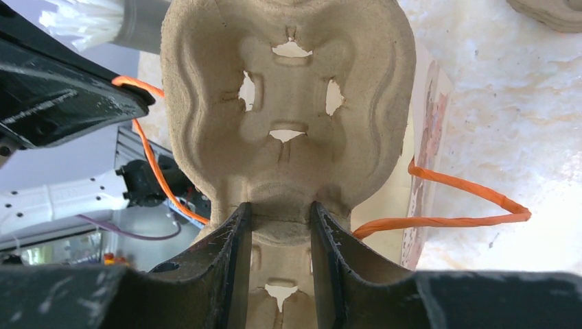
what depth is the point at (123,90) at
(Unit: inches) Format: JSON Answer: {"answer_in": 6.3}
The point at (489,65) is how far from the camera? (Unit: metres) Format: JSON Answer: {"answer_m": 0.350}
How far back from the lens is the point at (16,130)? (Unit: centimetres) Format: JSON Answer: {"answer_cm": 17.3}
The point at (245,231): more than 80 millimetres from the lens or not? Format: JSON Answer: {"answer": true}
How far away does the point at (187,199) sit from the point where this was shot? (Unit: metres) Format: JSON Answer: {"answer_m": 0.659}
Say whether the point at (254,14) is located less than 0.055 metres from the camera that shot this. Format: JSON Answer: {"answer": false}
